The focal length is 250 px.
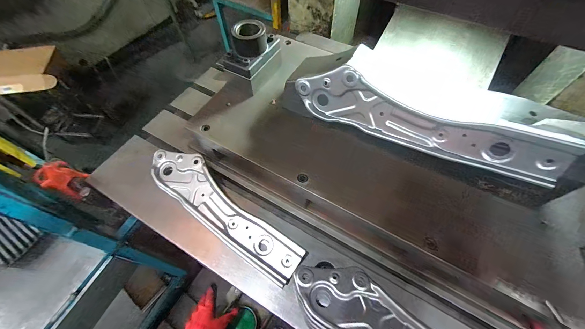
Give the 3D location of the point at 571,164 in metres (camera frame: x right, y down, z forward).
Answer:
(0.390, 0.000, 0.349)

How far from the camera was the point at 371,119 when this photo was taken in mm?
465

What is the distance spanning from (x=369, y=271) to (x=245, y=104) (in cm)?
45.9

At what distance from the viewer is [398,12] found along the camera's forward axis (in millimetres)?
1096

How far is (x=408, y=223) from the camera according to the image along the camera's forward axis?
472mm

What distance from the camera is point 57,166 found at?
23.11 inches

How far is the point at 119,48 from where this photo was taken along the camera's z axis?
7.452ft

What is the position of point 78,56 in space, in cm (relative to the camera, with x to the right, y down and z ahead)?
(-165.0, -82.8, 192.1)

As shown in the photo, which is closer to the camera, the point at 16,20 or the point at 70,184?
the point at 70,184

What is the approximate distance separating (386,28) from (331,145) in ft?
2.668

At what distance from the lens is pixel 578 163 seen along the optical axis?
344 millimetres

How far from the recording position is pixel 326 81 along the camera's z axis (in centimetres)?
46.7

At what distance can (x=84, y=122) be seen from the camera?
1.928m

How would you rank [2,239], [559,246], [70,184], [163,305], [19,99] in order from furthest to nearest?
[19,99] → [163,305] → [2,239] → [70,184] → [559,246]

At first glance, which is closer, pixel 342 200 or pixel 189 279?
pixel 342 200

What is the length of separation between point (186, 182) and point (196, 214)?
9.0 centimetres

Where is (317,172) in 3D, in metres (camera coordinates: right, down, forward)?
(0.056, 0.017, 0.553)

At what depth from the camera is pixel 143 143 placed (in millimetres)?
700

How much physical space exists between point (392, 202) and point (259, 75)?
41.8cm

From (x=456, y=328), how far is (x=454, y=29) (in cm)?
108.5

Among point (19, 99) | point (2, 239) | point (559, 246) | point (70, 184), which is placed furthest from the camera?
point (19, 99)

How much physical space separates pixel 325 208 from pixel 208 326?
1.074 ft

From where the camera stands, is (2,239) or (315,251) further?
(2,239)
